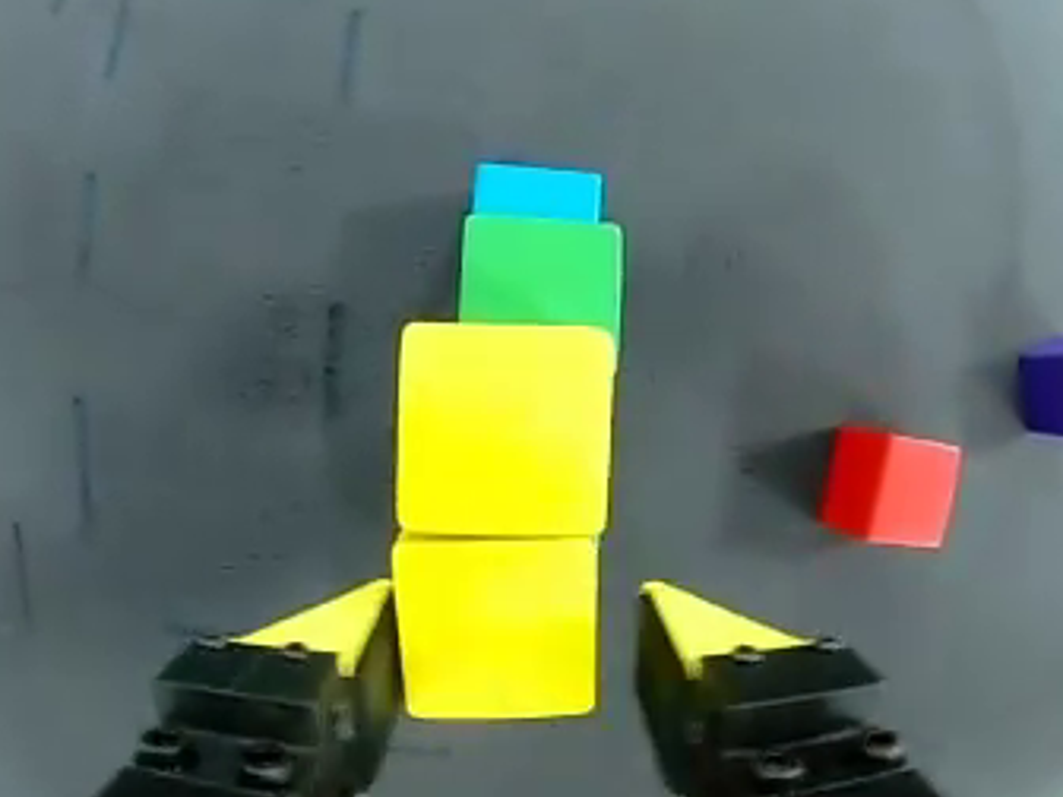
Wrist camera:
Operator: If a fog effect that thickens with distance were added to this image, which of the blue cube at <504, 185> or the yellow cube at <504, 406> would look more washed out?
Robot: The blue cube
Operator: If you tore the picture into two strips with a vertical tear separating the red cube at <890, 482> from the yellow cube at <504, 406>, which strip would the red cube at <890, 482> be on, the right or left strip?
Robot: Right
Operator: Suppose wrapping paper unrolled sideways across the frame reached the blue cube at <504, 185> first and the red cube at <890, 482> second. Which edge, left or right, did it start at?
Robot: Left
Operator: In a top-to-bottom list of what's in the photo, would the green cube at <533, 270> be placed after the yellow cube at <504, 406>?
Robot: No
